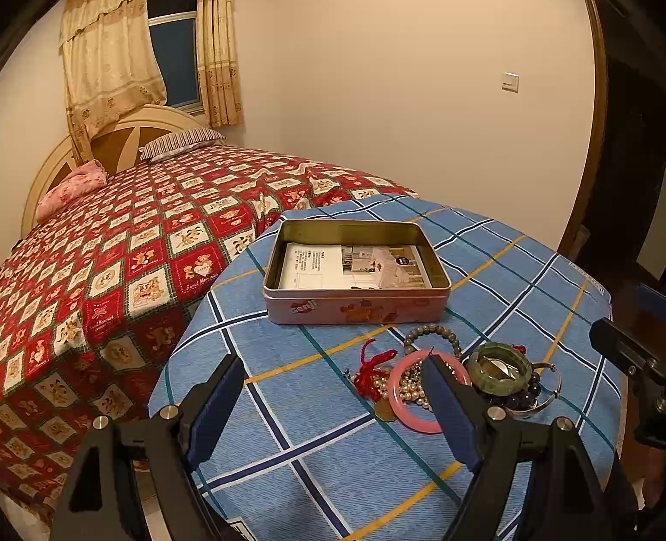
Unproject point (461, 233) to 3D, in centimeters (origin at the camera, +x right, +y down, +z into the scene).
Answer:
(22.2, -6.6, 42.0)

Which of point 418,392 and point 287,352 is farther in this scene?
point 287,352

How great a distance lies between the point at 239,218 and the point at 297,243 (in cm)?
17.5

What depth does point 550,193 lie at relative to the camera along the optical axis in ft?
2.969

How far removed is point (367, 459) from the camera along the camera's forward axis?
6.20 inches

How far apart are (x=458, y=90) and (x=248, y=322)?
1.443 meters

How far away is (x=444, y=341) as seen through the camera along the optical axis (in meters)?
0.254

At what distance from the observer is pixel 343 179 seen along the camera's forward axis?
2.135 ft

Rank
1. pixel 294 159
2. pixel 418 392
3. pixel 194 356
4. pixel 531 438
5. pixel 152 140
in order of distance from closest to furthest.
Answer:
pixel 531 438 → pixel 418 392 → pixel 194 356 → pixel 294 159 → pixel 152 140

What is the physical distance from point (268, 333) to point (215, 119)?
7.144ft

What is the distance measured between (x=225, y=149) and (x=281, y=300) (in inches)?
58.36

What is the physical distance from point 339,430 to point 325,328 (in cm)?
11.3

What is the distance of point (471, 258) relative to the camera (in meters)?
0.371

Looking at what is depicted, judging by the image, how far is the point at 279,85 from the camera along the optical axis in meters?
1.989

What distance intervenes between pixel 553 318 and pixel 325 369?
1.003 ft

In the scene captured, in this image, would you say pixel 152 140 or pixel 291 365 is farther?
pixel 152 140

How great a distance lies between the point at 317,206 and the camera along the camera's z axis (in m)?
0.532

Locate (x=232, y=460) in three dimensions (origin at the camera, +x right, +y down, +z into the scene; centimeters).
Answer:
(-7.5, 14.0, 14.9)

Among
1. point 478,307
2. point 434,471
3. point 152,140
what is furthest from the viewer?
point 152,140

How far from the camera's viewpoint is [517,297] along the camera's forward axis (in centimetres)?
29.7

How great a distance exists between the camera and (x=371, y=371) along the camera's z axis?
0.207 metres

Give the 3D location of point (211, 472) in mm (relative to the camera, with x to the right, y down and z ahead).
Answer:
(-90, 148, 138)

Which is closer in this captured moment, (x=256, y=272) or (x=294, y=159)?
(x=256, y=272)
